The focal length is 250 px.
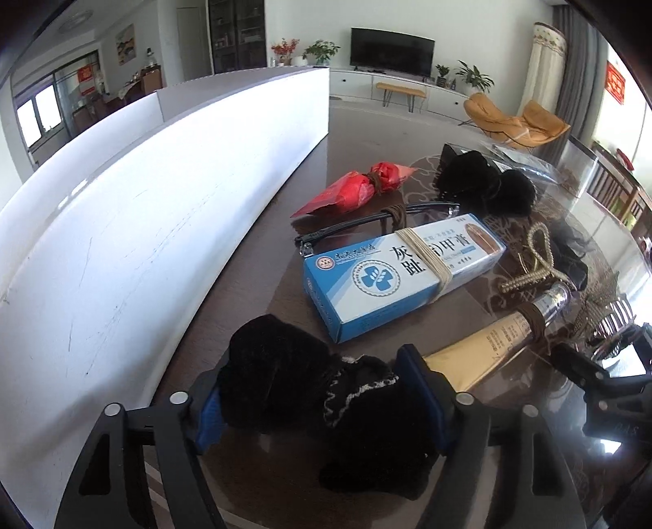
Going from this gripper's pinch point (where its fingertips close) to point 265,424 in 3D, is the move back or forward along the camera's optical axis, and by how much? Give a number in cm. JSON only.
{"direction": "back", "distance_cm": 4.7}

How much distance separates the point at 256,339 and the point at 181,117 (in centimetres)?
9.3

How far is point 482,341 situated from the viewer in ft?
0.370

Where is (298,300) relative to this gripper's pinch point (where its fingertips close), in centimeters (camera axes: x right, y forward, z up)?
(-1.2, 1.4, 2.4)

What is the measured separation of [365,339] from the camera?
0.130m

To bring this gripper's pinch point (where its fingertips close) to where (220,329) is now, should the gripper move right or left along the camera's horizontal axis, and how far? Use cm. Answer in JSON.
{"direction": "left", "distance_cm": 5.5}

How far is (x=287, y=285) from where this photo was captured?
150 millimetres

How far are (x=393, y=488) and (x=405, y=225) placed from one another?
0.141m

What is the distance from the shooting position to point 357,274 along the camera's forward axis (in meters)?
0.119

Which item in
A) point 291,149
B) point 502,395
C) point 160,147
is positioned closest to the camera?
point 160,147

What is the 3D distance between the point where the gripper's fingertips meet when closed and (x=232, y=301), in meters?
0.058

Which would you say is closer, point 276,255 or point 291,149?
point 276,255

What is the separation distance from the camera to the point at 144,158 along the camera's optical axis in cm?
6.2

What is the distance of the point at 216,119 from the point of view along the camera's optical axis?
0.298 feet

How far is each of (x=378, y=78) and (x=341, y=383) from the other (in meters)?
2.874

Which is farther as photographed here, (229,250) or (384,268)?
(229,250)

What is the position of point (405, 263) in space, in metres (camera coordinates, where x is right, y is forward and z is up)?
(0.045, 0.126, 0.010)

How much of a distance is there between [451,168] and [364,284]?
0.148m

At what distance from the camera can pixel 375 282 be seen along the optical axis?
11.6 centimetres

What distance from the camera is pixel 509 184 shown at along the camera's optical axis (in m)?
0.173

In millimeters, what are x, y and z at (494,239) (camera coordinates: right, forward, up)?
(124, 146, 30)

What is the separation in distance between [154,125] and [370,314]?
45.0 cm

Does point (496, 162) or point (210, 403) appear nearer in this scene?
point (210, 403)

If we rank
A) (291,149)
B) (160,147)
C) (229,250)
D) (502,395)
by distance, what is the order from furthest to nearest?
1. (291,149)
2. (229,250)
3. (502,395)
4. (160,147)

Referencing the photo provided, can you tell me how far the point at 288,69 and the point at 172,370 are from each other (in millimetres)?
321

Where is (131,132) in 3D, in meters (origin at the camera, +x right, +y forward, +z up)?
(-0.294, 0.257, 0.235)

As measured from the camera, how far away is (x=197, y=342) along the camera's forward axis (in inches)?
4.96
